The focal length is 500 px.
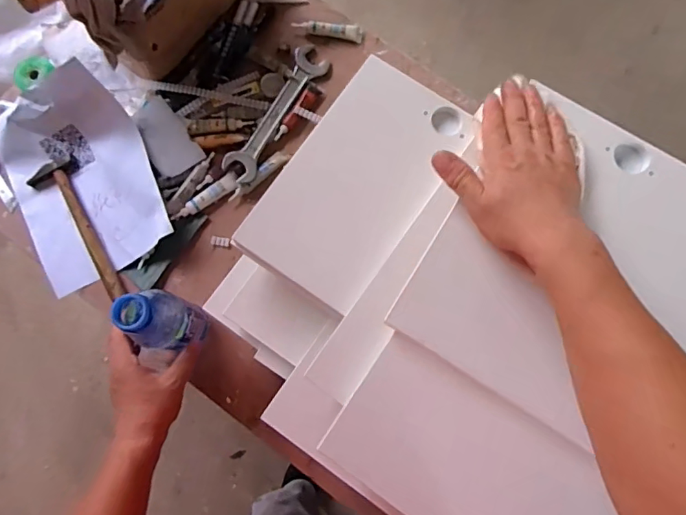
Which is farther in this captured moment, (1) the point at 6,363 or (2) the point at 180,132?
(1) the point at 6,363

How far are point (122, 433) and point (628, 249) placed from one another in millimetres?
563

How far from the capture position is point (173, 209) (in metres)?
0.725

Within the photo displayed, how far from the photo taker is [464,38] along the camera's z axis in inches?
68.73

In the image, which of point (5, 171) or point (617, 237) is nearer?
point (617, 237)

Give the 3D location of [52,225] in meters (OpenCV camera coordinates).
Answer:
(-0.420, -0.046, 0.725)

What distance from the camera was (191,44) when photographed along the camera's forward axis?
2.513 feet

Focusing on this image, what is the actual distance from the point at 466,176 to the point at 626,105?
1559mm

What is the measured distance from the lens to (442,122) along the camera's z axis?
1.853 feet

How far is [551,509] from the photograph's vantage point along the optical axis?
1.420 ft

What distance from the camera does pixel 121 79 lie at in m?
0.774

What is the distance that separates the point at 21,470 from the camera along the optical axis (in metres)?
1.389

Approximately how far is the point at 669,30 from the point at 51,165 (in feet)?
6.303

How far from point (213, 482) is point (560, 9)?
75.37 inches

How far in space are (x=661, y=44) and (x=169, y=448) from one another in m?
2.023

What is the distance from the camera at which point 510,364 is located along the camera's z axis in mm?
454

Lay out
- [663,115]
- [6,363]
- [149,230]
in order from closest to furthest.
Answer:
[149,230] < [6,363] < [663,115]

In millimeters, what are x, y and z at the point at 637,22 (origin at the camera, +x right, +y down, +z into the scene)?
(1015, -812, 1732)

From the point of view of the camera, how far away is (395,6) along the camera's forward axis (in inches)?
67.71

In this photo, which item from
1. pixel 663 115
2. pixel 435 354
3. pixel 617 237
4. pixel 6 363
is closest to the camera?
pixel 435 354

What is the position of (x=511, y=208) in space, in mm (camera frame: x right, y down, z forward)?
(144, -42, 429)

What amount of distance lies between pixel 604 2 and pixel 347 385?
6.163ft

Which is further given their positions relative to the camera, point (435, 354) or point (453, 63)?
point (453, 63)
